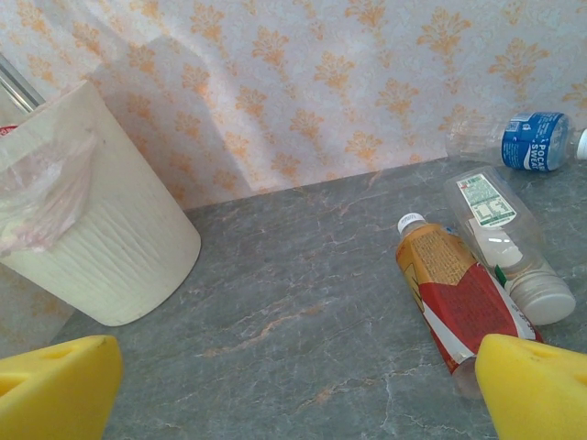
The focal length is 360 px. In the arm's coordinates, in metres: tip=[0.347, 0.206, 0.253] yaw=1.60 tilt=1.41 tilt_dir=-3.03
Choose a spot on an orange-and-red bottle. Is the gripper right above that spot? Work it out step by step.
Orange-and-red bottle: at (454, 302)
Going straight down, the gripper lands: below the picture
Gap right in the picture: about 0.050 m
Gap up in the picture: about 0.126 m
Picture right, in the arm's axes = (cos(yaw), sin(yaw)) = (cos(1.60), sin(1.60)) = (-0.029, 1.000)
Picture up, in the arm's axes = (-sin(yaw), cos(yaw)) = (-1.000, -0.029)
Move = gap right * picture right + gap up * picture up = 0.050 * (-0.029, 1.000) + 0.126 * (-1.000, -0.029) = (-0.127, 0.046) m
Goal = tip + move = (0.347, 0.206) + (-0.127, 0.046) = (0.220, 0.252) m
Distance to move = sqrt((-0.127)^2 + 0.046^2) = 0.135 m
Lined up (within 0.02 m)? 0.135 >= 0.02, so no
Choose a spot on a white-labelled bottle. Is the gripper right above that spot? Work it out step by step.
White-labelled bottle: at (504, 234)
Going straight down, the gripper lands: below the picture
Gap right in the picture: about 0.110 m
Gap up in the picture: about 0.184 m
Picture right, in the arm's axes = (cos(yaw), sin(yaw)) = (cos(1.60), sin(1.60)) = (-0.029, 1.000)
Picture up, in the arm's axes = (-sin(yaw), cos(yaw)) = (-1.000, -0.029)
Move = gap right * picture right + gap up * picture up = 0.110 * (-0.029, 1.000) + 0.184 * (-1.000, -0.029) = (-0.187, 0.105) m
Goal = tip + move = (0.347, 0.206) + (-0.187, 0.105) = (0.160, 0.311) m
Distance to move = sqrt((-0.187)^2 + 0.105^2) = 0.214 m
Lined up (within 0.02 m)? 0.214 >= 0.02, so no
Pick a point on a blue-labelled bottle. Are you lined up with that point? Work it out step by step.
Blue-labelled bottle: at (532, 139)
Going straight down, the gripper lands: below the picture
Gap right in the picture: about 0.191 m
Gap up in the picture: about 0.299 m
Picture right, in the arm's axes = (cos(yaw), sin(yaw)) = (cos(1.60), sin(1.60)) = (-0.029, 1.000)
Picture up, in the arm's axes = (-sin(yaw), cos(yaw)) = (-1.000, -0.029)
Move = gap right * picture right + gap up * picture up = 0.191 * (-0.029, 1.000) + 0.299 * (-1.000, -0.029) = (-0.305, 0.182) m
Goal = tip + move = (0.347, 0.206) + (-0.305, 0.182) = (0.042, 0.388) m
Distance to move = sqrt((-0.305)^2 + 0.182^2) = 0.355 m
Lined up (within 0.02 m)? 0.355 >= 0.02, so no
